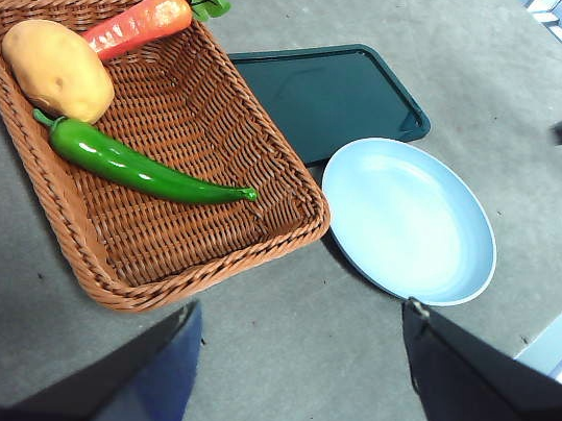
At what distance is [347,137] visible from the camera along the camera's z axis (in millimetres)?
529

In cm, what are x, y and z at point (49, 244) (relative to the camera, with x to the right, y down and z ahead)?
(-16.7, 2.5, 35.2)

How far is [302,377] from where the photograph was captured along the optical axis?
35.8 cm

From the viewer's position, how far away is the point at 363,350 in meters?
0.39

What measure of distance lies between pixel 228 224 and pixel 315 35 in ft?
1.10

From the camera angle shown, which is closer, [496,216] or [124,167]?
[124,167]

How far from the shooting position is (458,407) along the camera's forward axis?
9.5cm

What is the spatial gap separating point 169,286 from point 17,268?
0.12 meters

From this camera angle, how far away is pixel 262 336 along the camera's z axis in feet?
1.20

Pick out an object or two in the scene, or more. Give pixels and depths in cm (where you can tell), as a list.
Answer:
- green pepper [145, 167]: 37.4 cm
- wicker basket [35, 193]
- carrot [135, 26]: 42.2 cm
- potato [58, 70]: 36.2 cm

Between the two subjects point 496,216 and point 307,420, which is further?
point 496,216

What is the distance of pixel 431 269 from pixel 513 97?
0.40 meters

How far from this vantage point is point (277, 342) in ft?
1.20

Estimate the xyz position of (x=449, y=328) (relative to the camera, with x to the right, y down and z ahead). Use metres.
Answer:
(0.039, 0.027, 0.107)

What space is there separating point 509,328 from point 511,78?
0.46 m

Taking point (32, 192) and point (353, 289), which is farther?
point (353, 289)

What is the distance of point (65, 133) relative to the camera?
1.174ft

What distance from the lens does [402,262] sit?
45.3 centimetres
